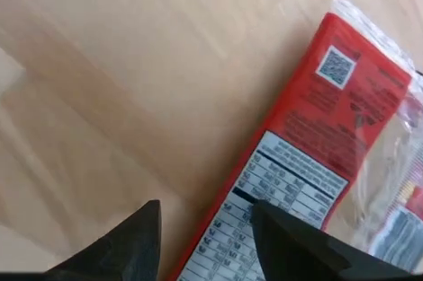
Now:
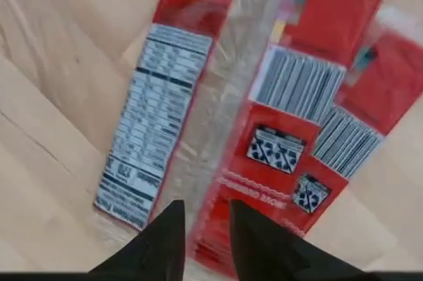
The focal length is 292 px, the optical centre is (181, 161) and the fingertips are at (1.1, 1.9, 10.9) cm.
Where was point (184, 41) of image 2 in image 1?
[312, 174]
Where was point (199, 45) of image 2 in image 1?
[329, 185]
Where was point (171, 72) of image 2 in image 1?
[289, 210]
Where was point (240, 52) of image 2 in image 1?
[368, 208]
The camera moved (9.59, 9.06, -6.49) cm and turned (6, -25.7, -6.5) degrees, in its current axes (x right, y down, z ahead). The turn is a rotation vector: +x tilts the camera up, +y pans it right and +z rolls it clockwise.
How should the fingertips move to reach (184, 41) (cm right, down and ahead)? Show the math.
In image 1: (312, 174)
Lens distortion: small
Corrected for the turn = (312, 174) rotated by (-6, 25.7, 6.5) degrees = (526, 248)
Parallax in x = 526 - 184 = 342 px
Pixels from centre = 526 - 181 = 345 px
Depth = (focal length · move right - pixels from centre · move ahead) / parallax = (292 · 9.59 - 345 · (-6.49)) / 342 = (2800.28 - (-2239.05)) / 342 = 5039.33 / 342 = 14.7 cm
Right of the camera = (x - centre x) · depth / focal length = (184 - 181) · 14.7 / 292 = 0.2 cm
Down from the camera = (y - centre y) · depth / focal length = (41 - 161) · 14.7 / 292 = -6.0 cm
From the fingertips = (right, down, depth) - fingertips = (0.2, -6.0, 14.7) - (1.1, 1.9, 10.9) = (-0.9, -7.9, 3.8) cm
Would closing now pinch that exact spot? no
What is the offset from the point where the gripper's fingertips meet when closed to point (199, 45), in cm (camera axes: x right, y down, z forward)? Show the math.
In image 1: (329, 185)
Lens distortion: small
Corrected for the turn = (329, 185) rotated by (-6, 25.7, 6.5) degrees = (561, 271)
Parallax in x = 561 - 199 = 362 px
Pixels from centre = 561 - 181 = 380 px
Depth = (focal length · move right - pixels from centre · move ahead) / parallax = (292 · 9.59 - 380 · (-6.49)) / 362 = (2800.28 - (-2466.2)) / 362 = 5266.48 / 362 = 14.5 cm
Right of the camera = (x - centre x) · depth / focal length = (199 - 181) · 14.5 / 292 = 0.9 cm
Down from the camera = (y - centre y) · depth / focal length = (45 - 161) · 14.5 / 292 = -5.8 cm
From the fingertips = (right, down, depth) - fingertips = (0.9, -5.8, 14.5) - (1.1, 1.9, 10.9) = (-0.2, -7.7, 3.6) cm
Would closing now pinch that exact spot? no
